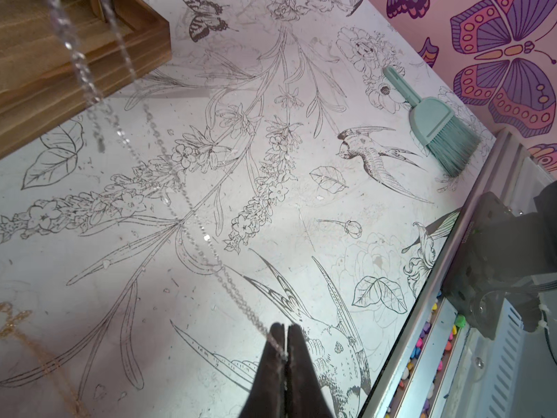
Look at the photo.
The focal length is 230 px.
[request] What's the camera depth reading for the desk at [289, 202]? No need to be exact. Answer in a sentence.
[reply] Seen from the camera, the desk at [289, 202] lies at a depth of 0.24m.
[request] Estimate the distance that separates the desk at [289, 202] and the point at [197, 177]. No need to be exact. Answer in a sentence.
[reply] The desk at [289, 202] and the point at [197, 177] are 0.09m apart.
[request] How far does the camera sit from the point at [25, 396]? No need to be exact. Answer in a sentence.
[reply] Measured from the camera, the point at [25, 396] is 0.14m away.
[request] Of the point at [266, 273] and the point at [138, 394], which sits deeper in the scene? Answer in a sentence.
[reply] As for the point at [266, 273] and the point at [138, 394], the farther away is the point at [266, 273].
[request] Estimate how far the point at [416, 66] lies from the point at [25, 396] in the physical scene. No need to be exact. Answer in a sentence.
[reply] distance from the point at [25, 396] to the point at [416, 66] is roughly 0.61m
[request] How much distance separates the camera from the point at [416, 66]? No need to be exact. Answer in a sentence.
[reply] The point at [416, 66] lies at roughly 0.43m from the camera.
